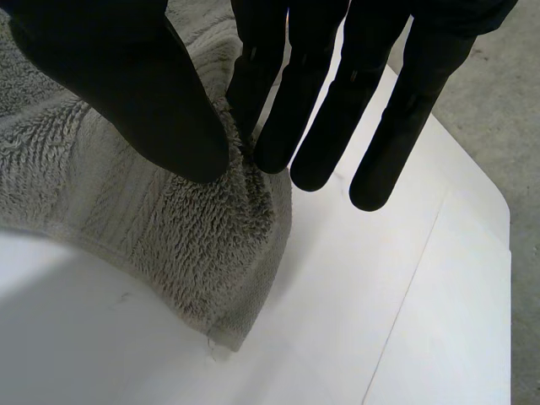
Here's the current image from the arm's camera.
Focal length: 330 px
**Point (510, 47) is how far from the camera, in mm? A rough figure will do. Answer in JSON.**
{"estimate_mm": 494}

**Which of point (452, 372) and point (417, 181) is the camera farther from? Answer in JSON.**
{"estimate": "point (417, 181)"}

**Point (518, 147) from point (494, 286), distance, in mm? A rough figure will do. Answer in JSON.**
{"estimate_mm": 301}

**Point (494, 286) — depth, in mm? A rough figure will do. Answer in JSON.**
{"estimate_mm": 364}

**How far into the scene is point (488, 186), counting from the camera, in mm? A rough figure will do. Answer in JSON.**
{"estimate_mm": 556}

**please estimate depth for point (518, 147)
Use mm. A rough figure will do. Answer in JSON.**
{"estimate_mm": 541}

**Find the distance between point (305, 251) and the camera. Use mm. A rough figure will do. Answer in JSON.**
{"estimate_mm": 232}

